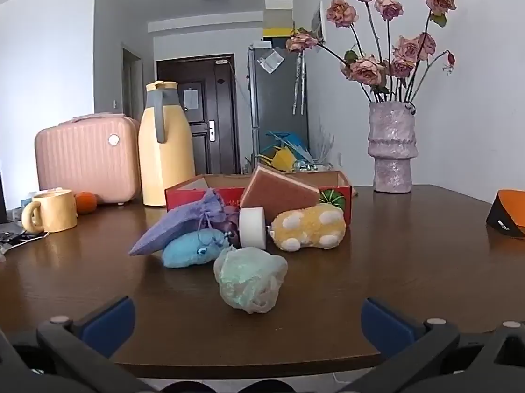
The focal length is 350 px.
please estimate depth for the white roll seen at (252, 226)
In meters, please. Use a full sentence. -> Relative to the camera, the white roll seen at (252, 226) sits at a depth of 0.46 m.
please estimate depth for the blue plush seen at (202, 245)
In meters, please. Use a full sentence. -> Relative to the camera, the blue plush seen at (202, 245) sits at a depth of 0.42 m.
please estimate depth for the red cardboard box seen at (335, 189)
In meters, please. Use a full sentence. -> Relative to the camera, the red cardboard box seen at (335, 189) sits at a depth of 0.57 m.
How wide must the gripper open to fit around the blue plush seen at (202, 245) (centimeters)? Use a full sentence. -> A gripper closing on the blue plush seen at (202, 245) needs an opening of about 4 cm.
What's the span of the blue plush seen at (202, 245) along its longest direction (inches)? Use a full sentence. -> The longest visible dimension of the blue plush seen at (202, 245) is 3 in.
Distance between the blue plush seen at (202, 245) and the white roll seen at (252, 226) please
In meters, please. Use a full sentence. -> The Euclidean distance from the blue plush seen at (202, 245) to the white roll seen at (252, 226) measures 0.08 m.
